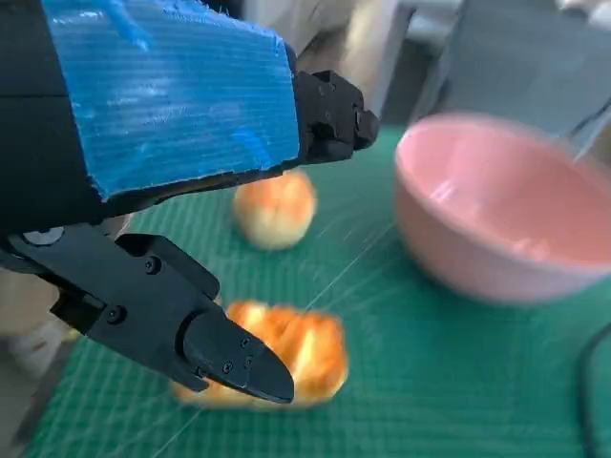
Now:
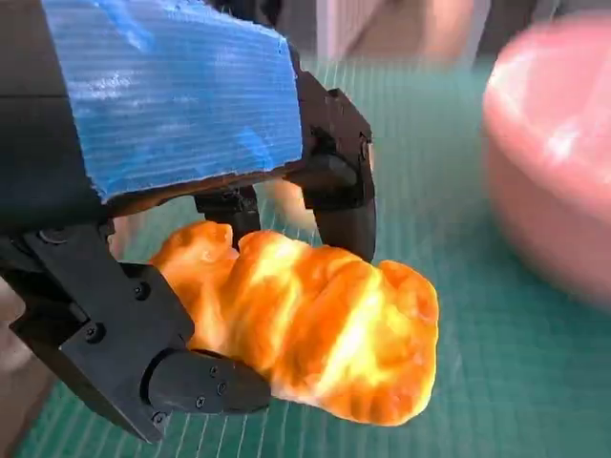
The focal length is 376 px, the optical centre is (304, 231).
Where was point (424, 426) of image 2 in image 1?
[358, 385]
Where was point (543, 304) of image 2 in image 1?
[432, 301]
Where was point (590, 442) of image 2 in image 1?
[460, 385]
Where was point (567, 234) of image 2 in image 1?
[443, 249]
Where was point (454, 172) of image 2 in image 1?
[371, 207]
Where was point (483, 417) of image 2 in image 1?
[396, 376]
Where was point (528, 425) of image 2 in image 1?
[424, 378]
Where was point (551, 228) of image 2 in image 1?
[434, 246]
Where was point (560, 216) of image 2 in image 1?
[439, 238]
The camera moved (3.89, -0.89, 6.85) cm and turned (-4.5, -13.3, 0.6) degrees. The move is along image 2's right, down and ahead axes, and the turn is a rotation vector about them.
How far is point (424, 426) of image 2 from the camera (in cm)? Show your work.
Same point in image 1: (358, 385)
Lens distortion: small
Corrected for the turn = (358, 385) rotated by (4.5, 13.3, -0.6) degrees = (450, 359)
Shift in y = 359 - 426 = -67 px
Pixels from centre = 359 - 231 = 128 px
Depth = (focal length * move down - pixels from centre * move ahead) / shift = (376 * (-0.89) - 128 * 6.85) / (-67) = (-334.64 - 876.8) / (-67) = -1211.44 / (-67) = 18.1 cm
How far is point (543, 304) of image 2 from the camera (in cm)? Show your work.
Same point in image 1: (432, 301)
Lens distortion: small
Corrected for the turn = (432, 301) rotated by (4.5, 13.3, -0.6) degrees = (538, 275)
Shift in y = 275 - 304 = -29 px
Pixels from centre = 275 - 231 = 44 px
Depth = (focal length * move down - pixels from centre * move ahead) / shift = (376 * (-0.89) - 44 * 6.85) / (-29) = (-334.64 - 301.4) / (-29) = -636.04 / (-29) = 21.9 cm
